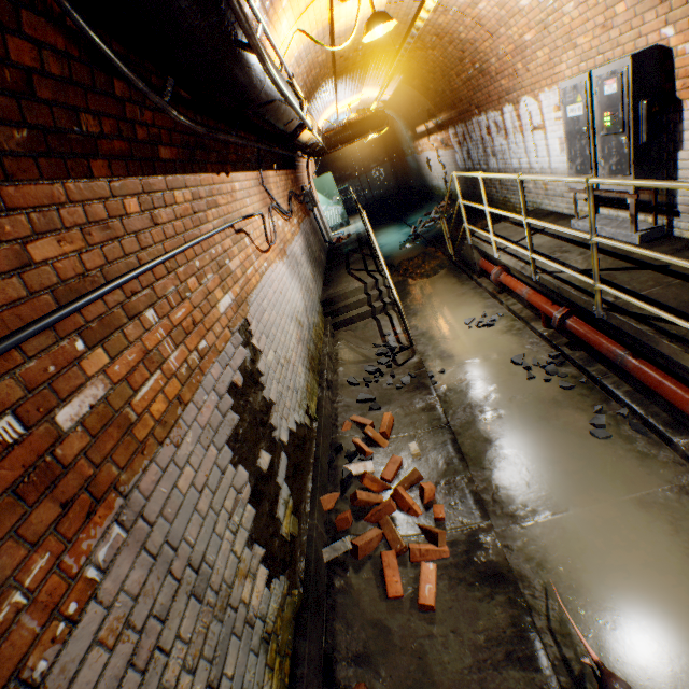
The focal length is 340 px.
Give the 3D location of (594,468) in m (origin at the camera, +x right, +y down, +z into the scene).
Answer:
(2.24, 1.11, 3.09)

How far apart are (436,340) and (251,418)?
13.4ft

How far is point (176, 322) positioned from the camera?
2.11 meters

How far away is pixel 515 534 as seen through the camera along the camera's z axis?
114 inches

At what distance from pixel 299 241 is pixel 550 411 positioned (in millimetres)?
5368

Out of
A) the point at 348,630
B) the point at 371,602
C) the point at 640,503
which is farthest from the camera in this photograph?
the point at 640,503

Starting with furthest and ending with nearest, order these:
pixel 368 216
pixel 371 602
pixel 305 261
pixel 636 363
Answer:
pixel 368 216 > pixel 305 261 > pixel 636 363 > pixel 371 602

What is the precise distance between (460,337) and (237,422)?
4360 millimetres

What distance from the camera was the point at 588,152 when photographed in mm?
4336

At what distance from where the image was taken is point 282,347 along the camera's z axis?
3.90m

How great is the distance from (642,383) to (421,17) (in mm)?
5258

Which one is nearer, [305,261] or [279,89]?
[279,89]

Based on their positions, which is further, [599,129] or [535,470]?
[599,129]

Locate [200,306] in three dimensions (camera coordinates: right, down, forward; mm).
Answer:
(-1023, -272, 2451)

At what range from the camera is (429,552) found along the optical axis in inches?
111

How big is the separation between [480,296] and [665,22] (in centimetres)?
409

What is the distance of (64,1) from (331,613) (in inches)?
134

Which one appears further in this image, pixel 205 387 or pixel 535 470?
pixel 535 470

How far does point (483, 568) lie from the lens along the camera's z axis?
264cm

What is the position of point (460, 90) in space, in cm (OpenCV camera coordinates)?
(259, -566, 770)

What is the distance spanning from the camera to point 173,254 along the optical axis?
2.19 metres

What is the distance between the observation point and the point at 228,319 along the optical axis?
2.83 metres

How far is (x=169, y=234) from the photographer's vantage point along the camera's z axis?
227cm
